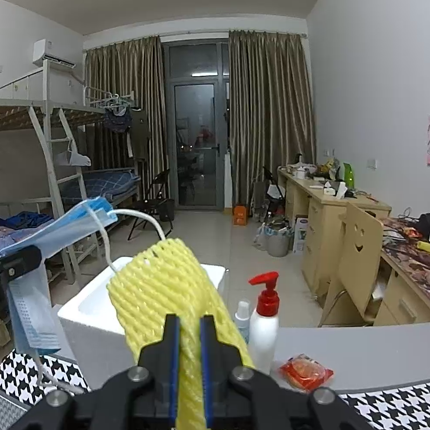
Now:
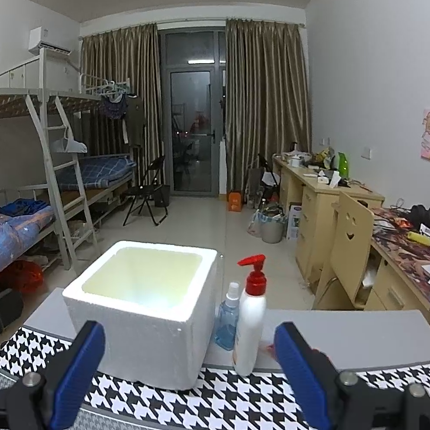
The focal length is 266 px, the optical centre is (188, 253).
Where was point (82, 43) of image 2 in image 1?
[85, 56]
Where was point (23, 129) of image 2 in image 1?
[27, 141]
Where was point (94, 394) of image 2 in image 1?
hidden
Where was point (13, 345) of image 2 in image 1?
[10, 364]
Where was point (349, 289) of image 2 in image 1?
[358, 302]
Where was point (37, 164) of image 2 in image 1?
[40, 177]
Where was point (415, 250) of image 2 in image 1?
[424, 260]
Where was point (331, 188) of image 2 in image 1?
[338, 199]
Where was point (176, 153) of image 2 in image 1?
[181, 167]
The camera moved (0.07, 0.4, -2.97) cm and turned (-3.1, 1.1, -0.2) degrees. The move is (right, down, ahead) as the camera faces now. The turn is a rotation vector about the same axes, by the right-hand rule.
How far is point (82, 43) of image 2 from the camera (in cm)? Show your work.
In image 1: (85, 56)
Lens distortion: too large to triangulate
Estimated depth ≈ 293.3 cm
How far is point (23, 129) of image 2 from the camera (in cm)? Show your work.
In image 1: (27, 141)
Lens distortion: too large to triangulate
Estimated depth ≈ 239.0 cm
